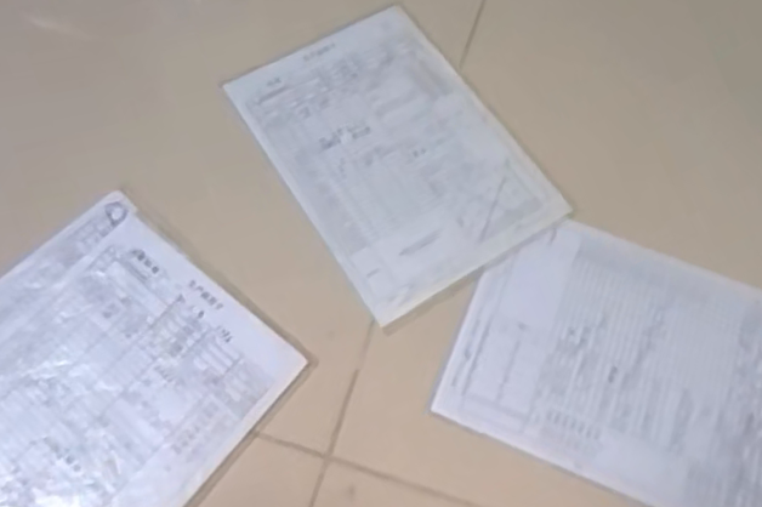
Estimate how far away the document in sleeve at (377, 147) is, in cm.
72.3
